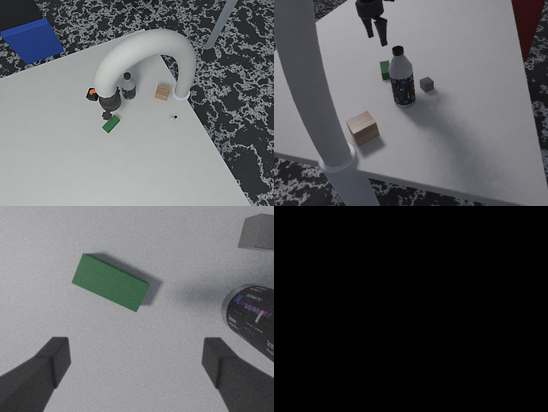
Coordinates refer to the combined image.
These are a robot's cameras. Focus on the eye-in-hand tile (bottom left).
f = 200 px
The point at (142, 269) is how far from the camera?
Around 24.5 centimeters.
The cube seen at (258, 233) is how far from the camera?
Around 20.5 centimeters.
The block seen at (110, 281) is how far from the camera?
Around 21.8 centimeters.
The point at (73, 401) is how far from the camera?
Around 29.6 centimeters.
